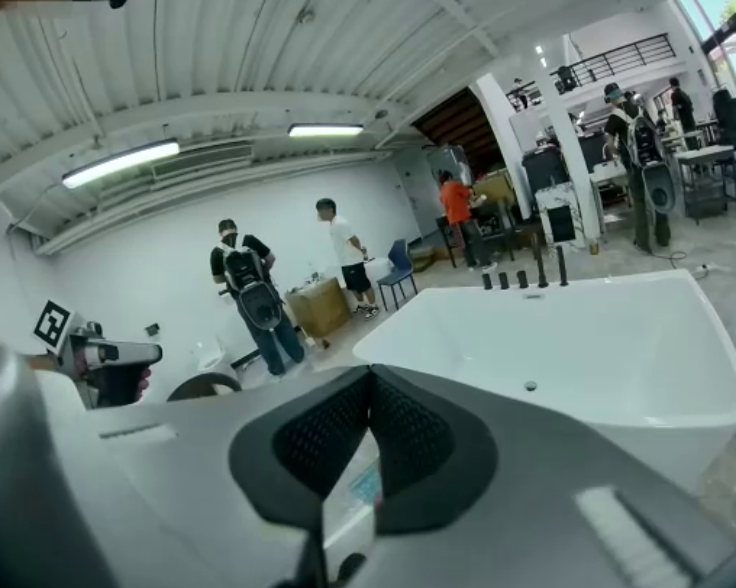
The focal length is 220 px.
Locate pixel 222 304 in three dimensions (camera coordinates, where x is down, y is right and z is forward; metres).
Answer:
(0.215, -2.198, 3.004)

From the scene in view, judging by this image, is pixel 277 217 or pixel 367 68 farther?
pixel 277 217

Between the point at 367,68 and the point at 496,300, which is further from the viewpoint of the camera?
the point at 367,68

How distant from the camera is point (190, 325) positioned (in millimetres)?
2720

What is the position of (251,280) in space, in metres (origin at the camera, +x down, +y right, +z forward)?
(-0.114, -1.144, 2.013)

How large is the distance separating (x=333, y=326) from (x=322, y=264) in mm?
1413

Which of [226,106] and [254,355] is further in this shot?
[254,355]

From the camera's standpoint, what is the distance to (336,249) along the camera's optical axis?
107.88 inches

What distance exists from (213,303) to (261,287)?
1.579 meters

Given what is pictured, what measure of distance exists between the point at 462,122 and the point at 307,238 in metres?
3.715

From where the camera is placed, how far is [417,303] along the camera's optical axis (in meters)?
1.413

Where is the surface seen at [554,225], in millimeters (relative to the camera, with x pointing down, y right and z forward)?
(-758, 2248, 2075)

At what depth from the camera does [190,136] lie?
1.710m

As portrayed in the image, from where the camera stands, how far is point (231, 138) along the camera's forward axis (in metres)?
1.974

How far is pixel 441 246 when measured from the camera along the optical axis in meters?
4.019

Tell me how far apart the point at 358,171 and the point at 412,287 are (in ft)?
9.762

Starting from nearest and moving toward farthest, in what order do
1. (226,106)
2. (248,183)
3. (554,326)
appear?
(554,326) < (226,106) < (248,183)

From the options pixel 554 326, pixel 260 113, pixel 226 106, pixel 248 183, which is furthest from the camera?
pixel 248 183

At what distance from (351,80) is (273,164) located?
1676 mm

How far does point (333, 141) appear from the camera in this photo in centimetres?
337.0

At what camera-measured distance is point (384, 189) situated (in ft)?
16.054

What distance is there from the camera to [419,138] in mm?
4356

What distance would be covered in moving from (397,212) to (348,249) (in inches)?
118.36
